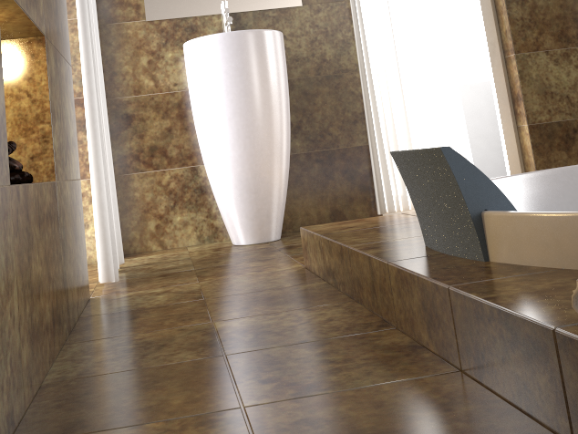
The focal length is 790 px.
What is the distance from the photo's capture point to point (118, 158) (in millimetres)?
3674

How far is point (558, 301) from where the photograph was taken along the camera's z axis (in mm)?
1090

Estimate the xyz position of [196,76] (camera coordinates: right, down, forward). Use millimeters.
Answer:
(-400, -596, 3374)

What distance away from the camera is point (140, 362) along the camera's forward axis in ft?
5.25

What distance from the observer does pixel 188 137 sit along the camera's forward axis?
3.72 m

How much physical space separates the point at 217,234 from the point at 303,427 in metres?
2.67

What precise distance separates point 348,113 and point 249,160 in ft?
2.33

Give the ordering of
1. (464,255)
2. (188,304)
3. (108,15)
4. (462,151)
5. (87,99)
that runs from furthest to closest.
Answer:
(462,151)
(108,15)
(87,99)
(188,304)
(464,255)

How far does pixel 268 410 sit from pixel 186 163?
2.60 meters

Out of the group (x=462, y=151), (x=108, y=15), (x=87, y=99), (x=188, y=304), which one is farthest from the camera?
(x=462, y=151)

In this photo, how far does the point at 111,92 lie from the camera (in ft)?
12.0

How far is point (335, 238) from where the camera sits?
215 centimetres

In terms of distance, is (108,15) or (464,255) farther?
(108,15)

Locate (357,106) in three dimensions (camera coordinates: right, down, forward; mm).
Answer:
(337, -529, 3842)

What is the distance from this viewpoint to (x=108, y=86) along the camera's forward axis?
3.65 meters

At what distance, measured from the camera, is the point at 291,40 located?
3772 millimetres

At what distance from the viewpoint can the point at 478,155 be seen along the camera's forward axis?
665cm

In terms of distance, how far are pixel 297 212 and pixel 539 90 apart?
4.49ft

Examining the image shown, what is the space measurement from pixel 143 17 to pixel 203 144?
0.74 metres

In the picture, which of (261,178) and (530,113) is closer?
(261,178)

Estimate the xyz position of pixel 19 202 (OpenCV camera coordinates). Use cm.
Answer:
(-47, -2, 140)

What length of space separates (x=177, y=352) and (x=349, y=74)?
2429 millimetres

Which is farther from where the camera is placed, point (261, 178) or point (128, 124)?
point (128, 124)
